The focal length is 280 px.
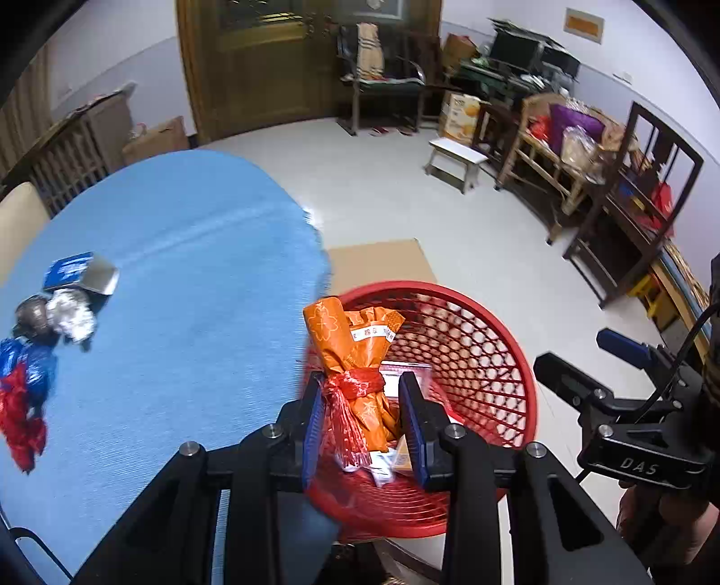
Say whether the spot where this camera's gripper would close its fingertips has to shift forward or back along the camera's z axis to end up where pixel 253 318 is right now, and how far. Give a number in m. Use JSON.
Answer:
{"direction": "forward", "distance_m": 0.066}

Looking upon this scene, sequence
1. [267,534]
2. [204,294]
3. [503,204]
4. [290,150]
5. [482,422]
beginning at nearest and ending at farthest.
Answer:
[267,534]
[204,294]
[482,422]
[503,204]
[290,150]

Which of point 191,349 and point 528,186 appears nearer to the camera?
point 191,349

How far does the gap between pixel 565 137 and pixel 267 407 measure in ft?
5.019

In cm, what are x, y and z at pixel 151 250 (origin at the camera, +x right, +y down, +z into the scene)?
(-23.1, -6.5, 24.0)

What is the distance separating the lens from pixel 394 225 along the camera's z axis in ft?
3.951

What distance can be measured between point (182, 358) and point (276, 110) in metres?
2.554

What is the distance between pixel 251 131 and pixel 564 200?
2.440 m

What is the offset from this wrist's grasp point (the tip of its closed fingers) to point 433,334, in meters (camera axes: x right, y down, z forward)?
(0.086, -0.005, 0.180)

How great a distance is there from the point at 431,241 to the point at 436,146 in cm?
64.1

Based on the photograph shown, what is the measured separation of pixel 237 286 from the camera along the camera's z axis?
213 mm

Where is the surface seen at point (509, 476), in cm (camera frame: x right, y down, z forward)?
(4.4, 4.9, 6.1)

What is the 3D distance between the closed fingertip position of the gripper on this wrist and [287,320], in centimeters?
9.1

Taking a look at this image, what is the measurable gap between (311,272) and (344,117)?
2.495 meters

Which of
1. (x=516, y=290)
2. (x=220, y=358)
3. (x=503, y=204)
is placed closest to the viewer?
(x=220, y=358)

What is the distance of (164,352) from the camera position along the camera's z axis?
176mm

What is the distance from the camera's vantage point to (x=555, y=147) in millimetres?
976

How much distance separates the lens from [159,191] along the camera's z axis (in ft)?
1.038

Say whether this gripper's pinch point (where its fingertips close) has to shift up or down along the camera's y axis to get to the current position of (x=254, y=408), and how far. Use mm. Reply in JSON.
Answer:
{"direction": "down", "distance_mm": 29}

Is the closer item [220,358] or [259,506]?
[259,506]

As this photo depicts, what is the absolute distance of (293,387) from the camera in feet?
0.561

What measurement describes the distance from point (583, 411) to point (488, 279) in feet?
3.477

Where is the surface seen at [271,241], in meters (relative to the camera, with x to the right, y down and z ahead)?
(-0.082, -0.063, 0.245)

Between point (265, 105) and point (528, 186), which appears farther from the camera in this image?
point (265, 105)

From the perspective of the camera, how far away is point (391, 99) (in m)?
2.009

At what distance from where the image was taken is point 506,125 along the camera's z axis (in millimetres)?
1408

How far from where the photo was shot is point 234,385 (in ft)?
0.545
